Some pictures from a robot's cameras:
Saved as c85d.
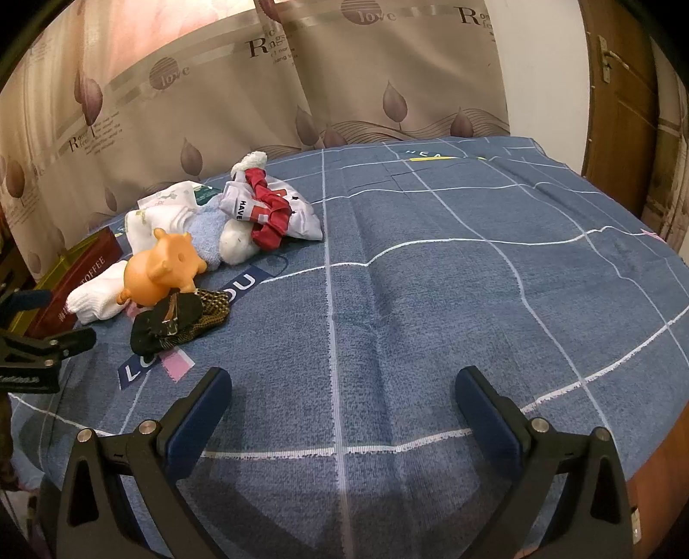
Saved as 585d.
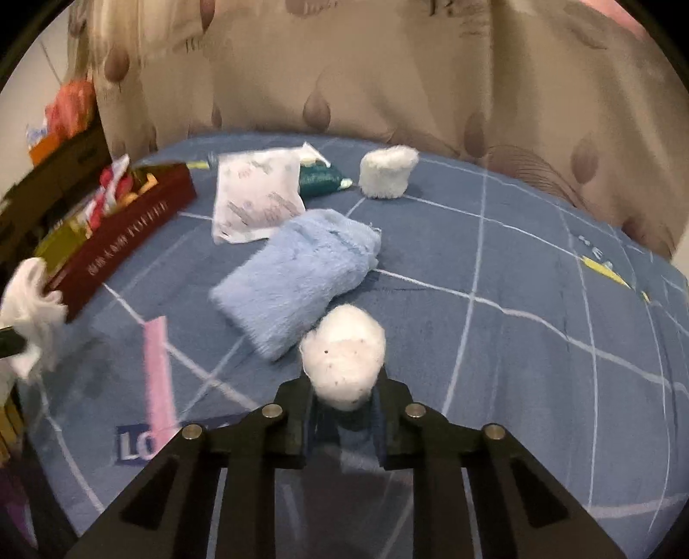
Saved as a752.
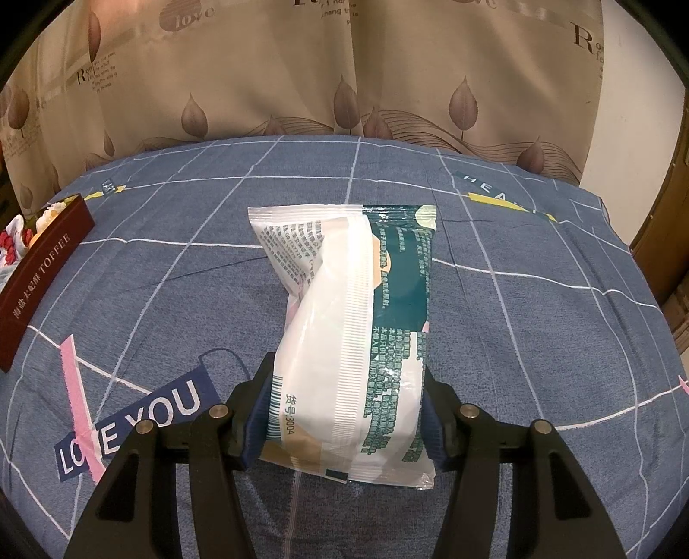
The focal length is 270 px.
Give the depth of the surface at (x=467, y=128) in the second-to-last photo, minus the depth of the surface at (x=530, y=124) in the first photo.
-0.146 metres.
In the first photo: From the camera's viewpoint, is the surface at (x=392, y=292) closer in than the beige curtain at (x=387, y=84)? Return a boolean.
True
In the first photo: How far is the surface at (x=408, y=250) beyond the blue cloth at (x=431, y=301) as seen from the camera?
0.040 metres.
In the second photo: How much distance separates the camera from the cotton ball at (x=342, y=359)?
0.093 metres.
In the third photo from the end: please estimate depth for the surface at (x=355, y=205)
0.265 metres.
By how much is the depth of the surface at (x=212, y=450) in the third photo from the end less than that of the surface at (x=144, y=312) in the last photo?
0.052 metres.
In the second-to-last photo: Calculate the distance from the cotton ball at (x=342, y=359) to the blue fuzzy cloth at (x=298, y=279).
0.067 metres.
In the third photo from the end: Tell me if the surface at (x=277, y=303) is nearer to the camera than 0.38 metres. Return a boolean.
True
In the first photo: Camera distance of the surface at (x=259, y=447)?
0.092 metres.
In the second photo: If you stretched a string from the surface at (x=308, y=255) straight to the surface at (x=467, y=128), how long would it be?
0.327 metres.
